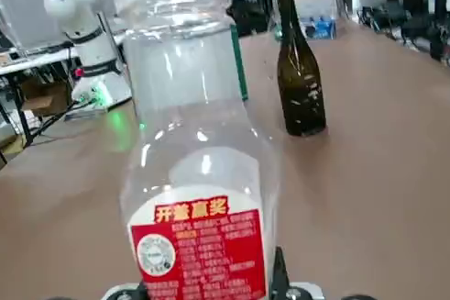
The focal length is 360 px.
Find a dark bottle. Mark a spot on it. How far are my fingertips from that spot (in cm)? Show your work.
Where the fingertips would meet: pixel (223, 260), depth: about 15.6 cm
Dark bottle: pixel (298, 70), depth: about 67.8 cm
Forward = object depth - fingertip depth = 67.8 - 15.6 = 52.2 cm
Right of the fingertips: about 11.4 cm
Down from the fingertips: about -18.1 cm
Distance = sqrt(forward^2 + right^2 + down^2) = sqrt(52.2^2 + 11.4^2 + (-18.1)^2) = 56.4 cm
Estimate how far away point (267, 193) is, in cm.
11.3
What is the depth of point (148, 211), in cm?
10.9
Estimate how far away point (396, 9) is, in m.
1.42
